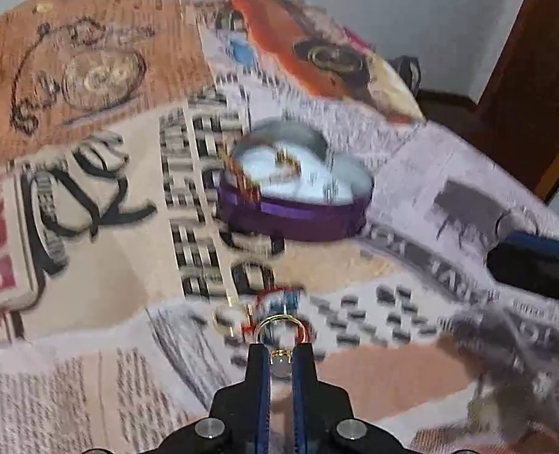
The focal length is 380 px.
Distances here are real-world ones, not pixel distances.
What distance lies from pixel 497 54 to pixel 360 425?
2369 millimetres

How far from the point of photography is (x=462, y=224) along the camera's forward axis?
27.3 cm

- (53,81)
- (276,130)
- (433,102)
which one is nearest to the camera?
(276,130)

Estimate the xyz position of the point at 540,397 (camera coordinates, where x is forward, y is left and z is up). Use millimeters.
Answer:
(153, -144, -90)

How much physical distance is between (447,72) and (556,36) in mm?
716

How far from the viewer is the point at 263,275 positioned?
0.210m

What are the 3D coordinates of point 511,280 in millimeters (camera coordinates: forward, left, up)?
(131, -95, -20)

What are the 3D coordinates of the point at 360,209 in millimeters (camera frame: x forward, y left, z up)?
(238, -52, 12)

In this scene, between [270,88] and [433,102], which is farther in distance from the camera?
[433,102]

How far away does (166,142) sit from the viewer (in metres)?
0.280

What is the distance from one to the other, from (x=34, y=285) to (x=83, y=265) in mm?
39

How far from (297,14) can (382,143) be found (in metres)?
0.529

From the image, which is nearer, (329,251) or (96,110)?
(329,251)

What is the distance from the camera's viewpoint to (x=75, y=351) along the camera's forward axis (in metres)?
0.158

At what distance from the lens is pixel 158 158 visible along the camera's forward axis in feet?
0.876

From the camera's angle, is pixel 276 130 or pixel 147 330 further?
pixel 276 130

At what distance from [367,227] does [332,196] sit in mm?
36

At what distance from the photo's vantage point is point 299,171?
9.90 inches

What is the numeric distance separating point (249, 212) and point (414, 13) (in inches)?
71.42

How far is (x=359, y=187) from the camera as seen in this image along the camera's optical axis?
25.0 cm

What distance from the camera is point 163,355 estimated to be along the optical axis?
6.03 inches

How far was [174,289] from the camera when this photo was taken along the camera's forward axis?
0.591 ft

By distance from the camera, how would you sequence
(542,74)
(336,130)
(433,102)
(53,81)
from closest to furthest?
1. (336,130)
2. (53,81)
3. (542,74)
4. (433,102)
